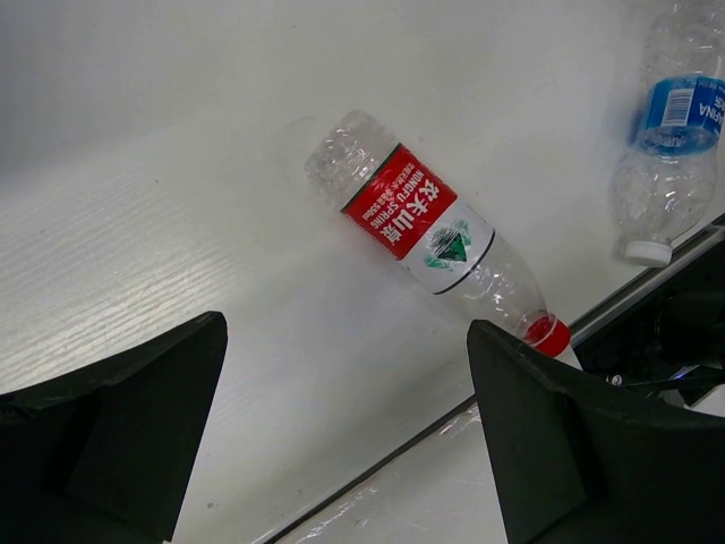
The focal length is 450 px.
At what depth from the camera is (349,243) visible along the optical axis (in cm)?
33.3

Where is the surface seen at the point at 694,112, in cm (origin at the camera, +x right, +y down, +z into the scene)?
(25.6, -12.6, 33.8)

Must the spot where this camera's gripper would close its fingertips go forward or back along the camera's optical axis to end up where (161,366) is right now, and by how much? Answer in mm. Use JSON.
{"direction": "back", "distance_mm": 45}

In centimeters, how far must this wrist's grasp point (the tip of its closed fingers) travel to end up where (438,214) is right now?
15.7

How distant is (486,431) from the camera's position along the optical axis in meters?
0.127

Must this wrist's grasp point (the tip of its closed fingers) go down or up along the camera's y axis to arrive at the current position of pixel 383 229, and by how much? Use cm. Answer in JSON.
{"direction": "up", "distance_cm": 4.7}

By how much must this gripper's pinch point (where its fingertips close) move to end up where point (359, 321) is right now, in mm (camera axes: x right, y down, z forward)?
(4, 17, 184)

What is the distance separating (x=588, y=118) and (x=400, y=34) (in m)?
0.179

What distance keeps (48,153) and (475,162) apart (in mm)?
305

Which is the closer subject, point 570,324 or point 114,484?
point 114,484

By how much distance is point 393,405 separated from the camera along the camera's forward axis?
1.107 feet

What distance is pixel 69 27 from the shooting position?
0.293 metres

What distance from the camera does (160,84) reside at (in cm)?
30.5

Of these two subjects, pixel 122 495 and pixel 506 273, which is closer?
pixel 122 495

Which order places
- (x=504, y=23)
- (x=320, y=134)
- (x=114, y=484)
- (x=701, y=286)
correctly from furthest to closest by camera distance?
(x=701, y=286) > (x=504, y=23) > (x=320, y=134) > (x=114, y=484)

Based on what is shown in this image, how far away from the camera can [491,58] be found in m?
0.363

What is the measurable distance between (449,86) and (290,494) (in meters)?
0.334

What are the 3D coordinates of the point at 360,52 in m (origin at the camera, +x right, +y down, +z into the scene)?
(-0.001, -0.171, 0.338)

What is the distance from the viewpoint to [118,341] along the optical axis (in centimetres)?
29.6

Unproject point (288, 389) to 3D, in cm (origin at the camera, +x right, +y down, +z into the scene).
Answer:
(-5.3, 8.1, 32.0)

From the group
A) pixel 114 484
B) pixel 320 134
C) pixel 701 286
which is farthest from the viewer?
pixel 701 286

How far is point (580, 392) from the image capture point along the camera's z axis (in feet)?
0.274

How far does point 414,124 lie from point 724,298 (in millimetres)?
275

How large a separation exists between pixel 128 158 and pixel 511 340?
0.286m

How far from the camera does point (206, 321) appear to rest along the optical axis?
136 mm

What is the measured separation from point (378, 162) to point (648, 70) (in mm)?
300

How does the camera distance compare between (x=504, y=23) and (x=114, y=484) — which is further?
(x=504, y=23)
